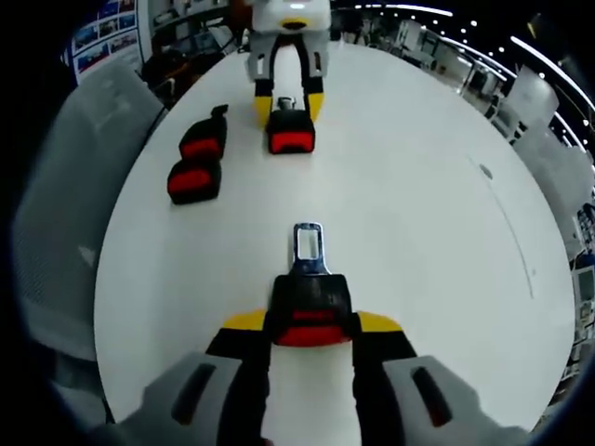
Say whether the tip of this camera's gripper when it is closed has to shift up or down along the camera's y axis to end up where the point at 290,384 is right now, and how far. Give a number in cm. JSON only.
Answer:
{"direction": "down", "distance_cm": 4.3}

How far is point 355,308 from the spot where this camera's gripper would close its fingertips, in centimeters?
3.5

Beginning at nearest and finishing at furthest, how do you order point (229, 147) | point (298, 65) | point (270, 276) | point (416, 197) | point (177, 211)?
point (270, 276), point (177, 211), point (416, 197), point (229, 147), point (298, 65)

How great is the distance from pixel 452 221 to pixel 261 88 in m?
0.26

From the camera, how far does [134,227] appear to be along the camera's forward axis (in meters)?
0.15

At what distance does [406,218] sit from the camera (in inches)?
6.82

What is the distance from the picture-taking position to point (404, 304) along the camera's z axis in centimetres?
13.3

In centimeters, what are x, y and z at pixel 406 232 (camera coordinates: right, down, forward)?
(9.6, 0.4, 16.5)

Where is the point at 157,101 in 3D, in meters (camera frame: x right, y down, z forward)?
(-0.294, -0.257, 0.252)

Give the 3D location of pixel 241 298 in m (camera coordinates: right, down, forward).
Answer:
(-0.045, 0.050, 0.131)

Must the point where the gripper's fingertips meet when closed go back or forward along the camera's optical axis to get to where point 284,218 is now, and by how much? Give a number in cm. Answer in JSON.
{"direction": "forward", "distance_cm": 4.0}

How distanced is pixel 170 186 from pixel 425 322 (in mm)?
250

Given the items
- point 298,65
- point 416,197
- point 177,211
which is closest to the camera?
point 177,211

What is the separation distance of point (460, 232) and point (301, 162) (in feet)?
0.64

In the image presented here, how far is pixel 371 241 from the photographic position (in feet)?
0.52

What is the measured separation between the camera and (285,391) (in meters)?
0.10

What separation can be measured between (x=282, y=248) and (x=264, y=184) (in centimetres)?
6.9

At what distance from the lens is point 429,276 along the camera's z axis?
14.5 cm

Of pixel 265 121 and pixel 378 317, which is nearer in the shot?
pixel 378 317

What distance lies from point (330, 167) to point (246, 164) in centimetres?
8.8

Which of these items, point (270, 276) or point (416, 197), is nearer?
point (270, 276)

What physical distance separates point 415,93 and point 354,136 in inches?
16.02

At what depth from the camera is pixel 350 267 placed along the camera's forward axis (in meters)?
0.15

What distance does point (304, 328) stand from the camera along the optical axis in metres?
0.10

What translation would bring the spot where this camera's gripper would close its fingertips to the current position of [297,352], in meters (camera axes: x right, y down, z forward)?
(-0.008, 0.022, -0.010)

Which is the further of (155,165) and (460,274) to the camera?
(155,165)

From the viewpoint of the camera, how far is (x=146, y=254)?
140 millimetres
